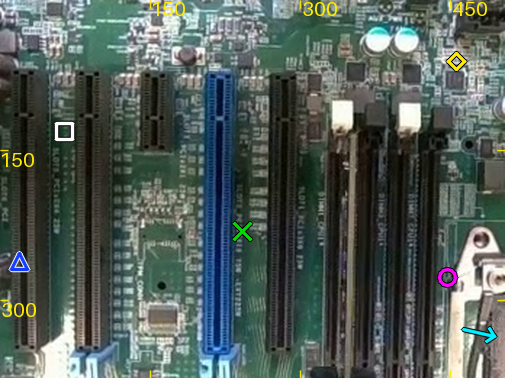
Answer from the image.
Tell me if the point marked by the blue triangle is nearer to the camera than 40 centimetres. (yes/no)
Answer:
yes
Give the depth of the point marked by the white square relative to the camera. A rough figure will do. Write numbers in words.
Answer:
nineteen centimetres
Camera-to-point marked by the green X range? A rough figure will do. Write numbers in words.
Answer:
nineteen centimetres
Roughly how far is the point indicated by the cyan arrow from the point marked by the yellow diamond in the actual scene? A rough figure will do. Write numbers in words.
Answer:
nine centimetres
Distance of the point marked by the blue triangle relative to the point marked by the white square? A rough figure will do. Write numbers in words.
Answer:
four centimetres
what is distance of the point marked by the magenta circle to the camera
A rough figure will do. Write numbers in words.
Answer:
nineteen centimetres
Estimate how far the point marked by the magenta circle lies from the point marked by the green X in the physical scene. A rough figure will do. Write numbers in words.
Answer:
seven centimetres
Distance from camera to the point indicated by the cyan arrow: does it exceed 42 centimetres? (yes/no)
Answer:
no
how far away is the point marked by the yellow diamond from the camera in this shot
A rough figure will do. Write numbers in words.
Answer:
nineteen centimetres
